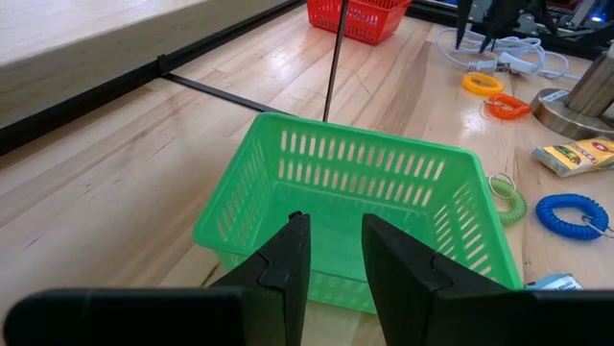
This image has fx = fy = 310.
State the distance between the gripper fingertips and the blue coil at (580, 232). 240mm
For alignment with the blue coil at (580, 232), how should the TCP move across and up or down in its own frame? right 200mm / down 67mm
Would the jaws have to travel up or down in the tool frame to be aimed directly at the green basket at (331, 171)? down
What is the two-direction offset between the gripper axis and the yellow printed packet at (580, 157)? right 247mm / down 27mm
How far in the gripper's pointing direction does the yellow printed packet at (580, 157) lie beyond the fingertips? 184mm
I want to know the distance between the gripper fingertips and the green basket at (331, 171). 129mm
